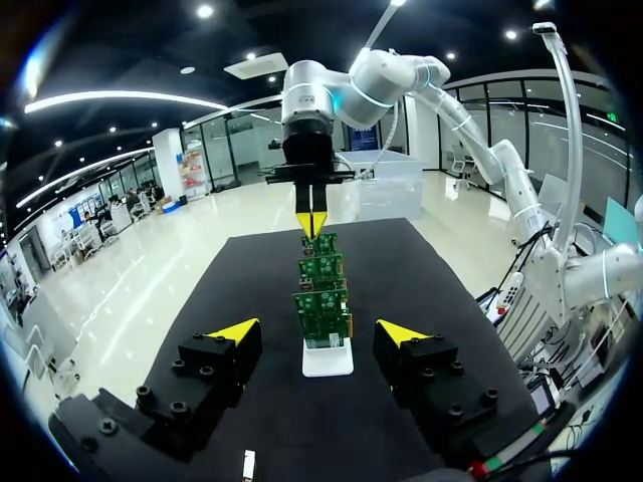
**Question:** Estimate the camera's range to the surface at (208, 109).
A: 714 centimetres
B: 419 centimetres
**Answer:** B

**Question:** Taking depth into account, what's the distance between the stand located at (329, 363) and the surface at (219, 92)?
A: 297 centimetres
B: 524 centimetres
**Answer:** B

**Question:** What distance separates the stand located at (329, 363) from the camera?
A: 15 centimetres
B: 30 centimetres
**Answer:** B

**Question:** How far does the surface at (384, 125) lie from the point of view of this shot?
A: 661 centimetres
B: 471 centimetres
**Answer:** B

**Question:** Work out how far the surface at (414, 119) is from the camera's viewpoint.
A: 716 centimetres
B: 435 centimetres
**Answer:** B

**Question:** For the surface at (411, 112) and the surface at (219, 92), which is farther from the camera?
A: the surface at (219, 92)
B: the surface at (411, 112)
**Answer:** B

